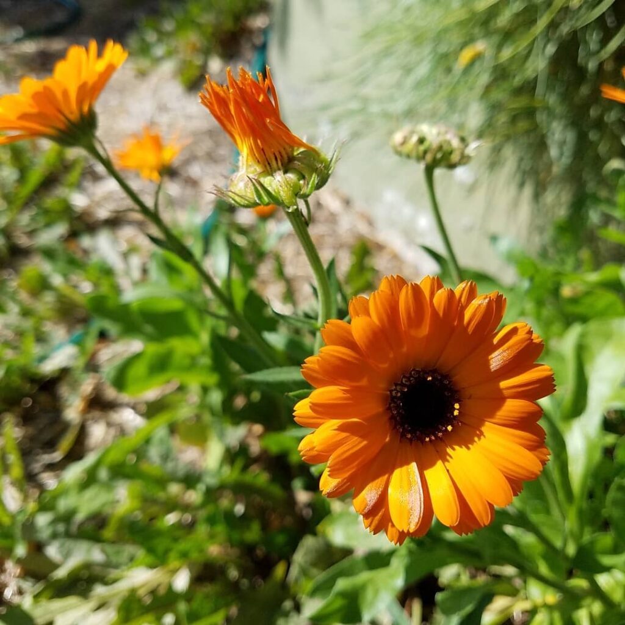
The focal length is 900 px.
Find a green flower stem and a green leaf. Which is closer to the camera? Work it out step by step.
Green flower stem: pixel (189, 259), depth ≈ 26.3 cm
Green leaf: pixel (162, 367), depth ≈ 37.9 cm
Compare the depths: 26.3 < 37.9
Answer: green flower stem
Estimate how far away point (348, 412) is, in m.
0.216
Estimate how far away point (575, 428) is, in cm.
31.6
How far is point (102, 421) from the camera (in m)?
0.462
